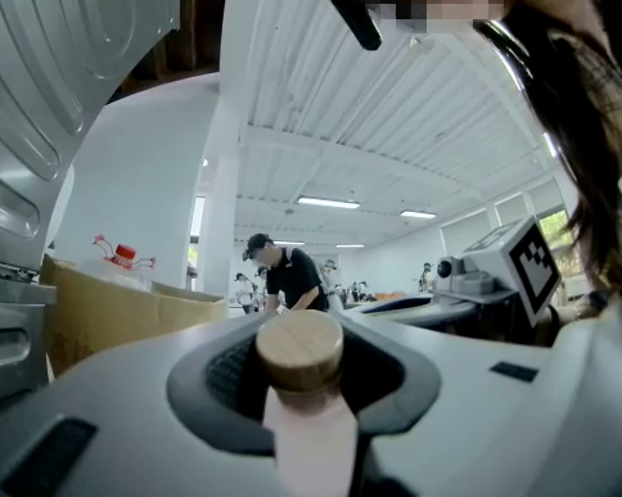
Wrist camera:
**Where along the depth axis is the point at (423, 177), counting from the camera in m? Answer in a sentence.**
The depth is 2.8 meters.

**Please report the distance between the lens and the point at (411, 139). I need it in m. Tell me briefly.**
About 2.1 meters.

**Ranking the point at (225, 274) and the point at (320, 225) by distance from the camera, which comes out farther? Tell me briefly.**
The point at (320, 225), by depth.

